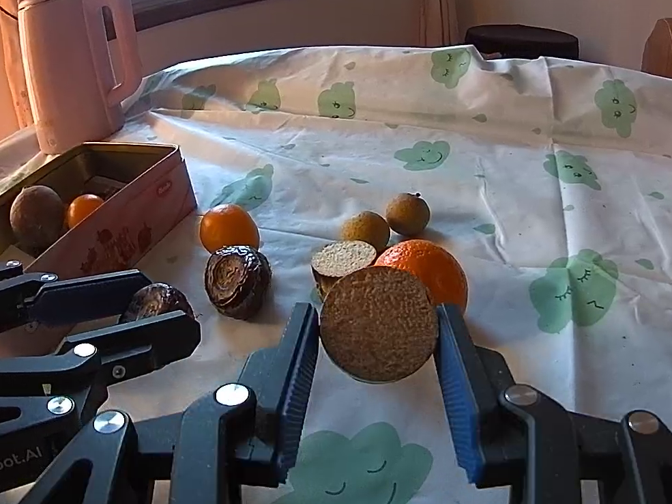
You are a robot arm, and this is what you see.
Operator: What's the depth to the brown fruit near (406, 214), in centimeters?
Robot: 24 centimeters
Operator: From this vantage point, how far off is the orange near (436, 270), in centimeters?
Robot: 17 centimeters
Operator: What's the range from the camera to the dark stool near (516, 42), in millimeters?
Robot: 1807 millimeters
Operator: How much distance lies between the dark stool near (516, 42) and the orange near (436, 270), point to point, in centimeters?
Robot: 194 centimeters
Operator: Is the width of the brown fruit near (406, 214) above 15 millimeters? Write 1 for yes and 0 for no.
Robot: 1
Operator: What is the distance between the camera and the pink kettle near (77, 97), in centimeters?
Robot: 43 centimeters
